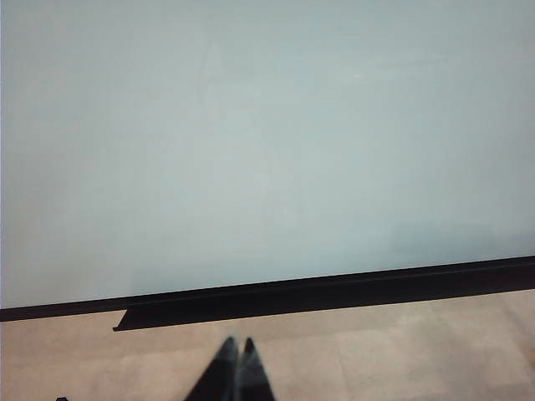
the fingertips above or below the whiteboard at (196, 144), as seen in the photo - Below.
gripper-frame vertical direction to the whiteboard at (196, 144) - Down.
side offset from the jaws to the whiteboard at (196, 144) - 9.5 centimeters left.
